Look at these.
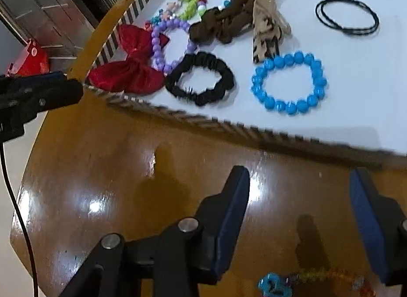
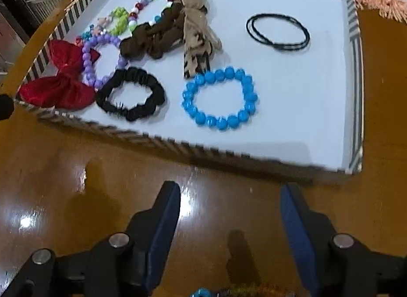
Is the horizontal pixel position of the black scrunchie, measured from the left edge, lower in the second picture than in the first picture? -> Yes.
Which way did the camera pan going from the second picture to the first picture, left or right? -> Left.
